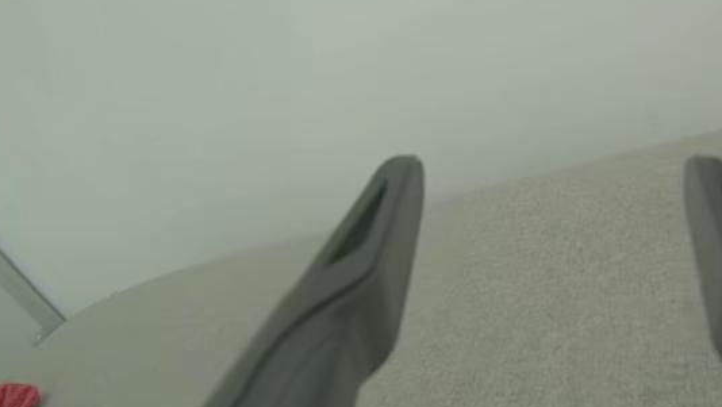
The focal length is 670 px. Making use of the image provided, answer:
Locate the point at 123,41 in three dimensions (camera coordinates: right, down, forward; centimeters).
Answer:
(-25.4, -18.2, 80.3)

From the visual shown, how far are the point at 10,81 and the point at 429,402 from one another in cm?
76.8

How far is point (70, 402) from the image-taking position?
57.8cm

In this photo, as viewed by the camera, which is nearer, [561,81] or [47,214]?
[561,81]

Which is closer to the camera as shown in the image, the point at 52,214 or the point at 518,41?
the point at 518,41

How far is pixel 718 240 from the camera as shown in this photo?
7.8 cm

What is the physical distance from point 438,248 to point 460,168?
10.07 inches

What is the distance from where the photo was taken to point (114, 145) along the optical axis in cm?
90.5

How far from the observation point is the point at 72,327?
2.409ft

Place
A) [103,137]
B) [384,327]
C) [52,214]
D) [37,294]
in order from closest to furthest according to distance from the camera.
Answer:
[384,327] < [103,137] < [52,214] < [37,294]

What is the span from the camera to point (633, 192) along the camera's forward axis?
39.7 centimetres

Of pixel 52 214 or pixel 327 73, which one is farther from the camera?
pixel 52 214

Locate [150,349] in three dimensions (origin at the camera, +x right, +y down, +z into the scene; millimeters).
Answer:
(-156, 110, 580)

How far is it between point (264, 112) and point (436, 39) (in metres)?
0.230

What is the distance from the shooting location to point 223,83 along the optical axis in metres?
0.778

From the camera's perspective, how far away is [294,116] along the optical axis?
2.506 feet

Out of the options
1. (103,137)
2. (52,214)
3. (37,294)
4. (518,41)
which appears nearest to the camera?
(518,41)

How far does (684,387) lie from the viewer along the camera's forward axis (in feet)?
0.852

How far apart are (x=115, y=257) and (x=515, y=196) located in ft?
2.343

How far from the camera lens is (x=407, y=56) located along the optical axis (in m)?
0.660

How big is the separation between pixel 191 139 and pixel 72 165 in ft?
0.665

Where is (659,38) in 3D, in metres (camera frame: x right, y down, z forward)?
(0.261, -0.147, 0.540)

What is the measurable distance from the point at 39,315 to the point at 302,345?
1.199m
